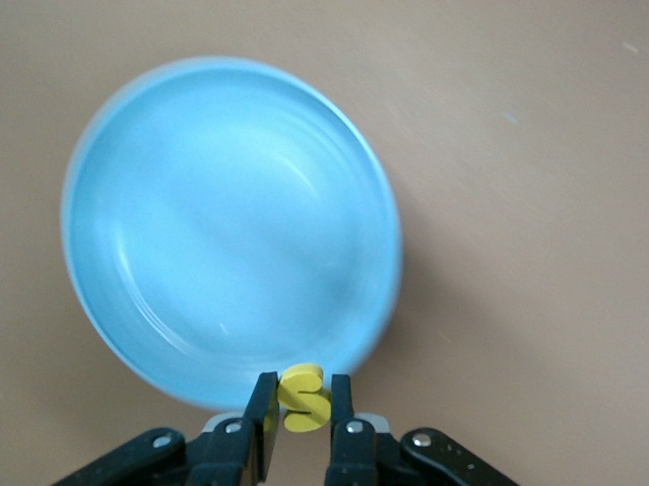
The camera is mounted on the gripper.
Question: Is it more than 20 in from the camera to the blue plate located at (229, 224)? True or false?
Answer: False

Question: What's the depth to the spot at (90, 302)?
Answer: 0.239 m

